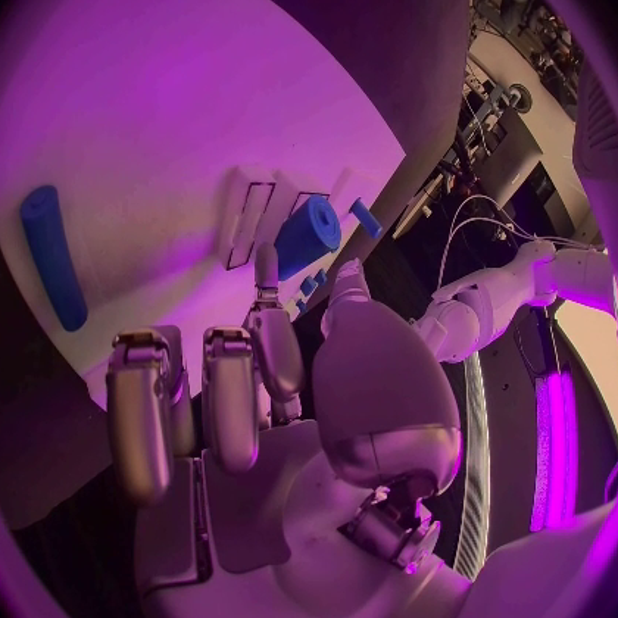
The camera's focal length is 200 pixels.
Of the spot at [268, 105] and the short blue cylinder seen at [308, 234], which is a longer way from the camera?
short blue cylinder seen at [308, 234]
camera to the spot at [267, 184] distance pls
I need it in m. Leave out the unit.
0.099
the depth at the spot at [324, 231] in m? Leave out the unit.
0.120
